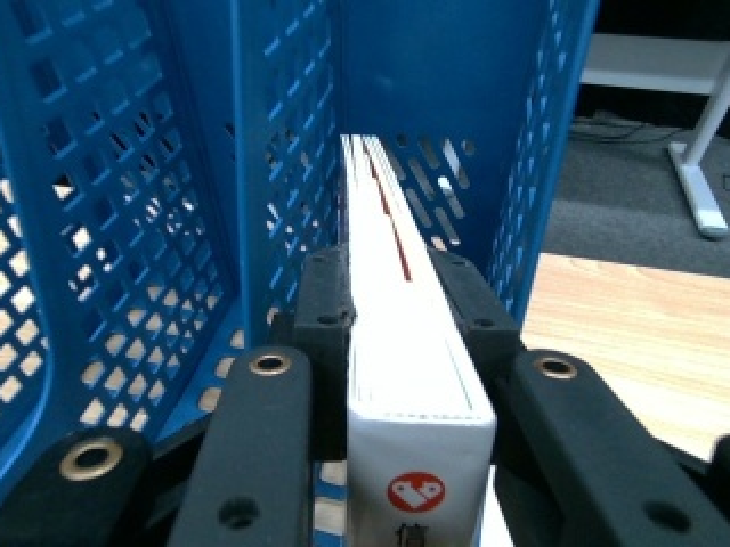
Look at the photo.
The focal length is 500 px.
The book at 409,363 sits 7.3cm from the camera.
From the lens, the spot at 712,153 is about 163.5cm away.
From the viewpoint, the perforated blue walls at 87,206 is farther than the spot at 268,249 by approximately 2.7cm.
